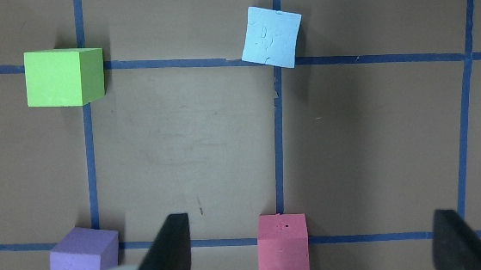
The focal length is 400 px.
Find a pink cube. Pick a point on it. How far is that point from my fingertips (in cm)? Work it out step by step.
Where the fingertips would meet: at (308, 220), depth ≈ 16.0 cm
Pink cube: at (284, 256), depth ≈ 47.1 cm
Forward = object depth - fingertip depth = 47.1 - 16.0 = 31.1 cm
Right of the fingertips ≈ -0.5 cm
Down from the fingertips ≈ 15.4 cm
Straight-line distance = sqrt(forward^2 + right^2 + down^2) = sqrt(31.1^2 + (-0.5)^2 + 15.4^2) = 34.7 cm
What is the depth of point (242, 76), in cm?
50.1
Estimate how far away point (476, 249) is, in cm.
11.5
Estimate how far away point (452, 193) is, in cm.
52.6
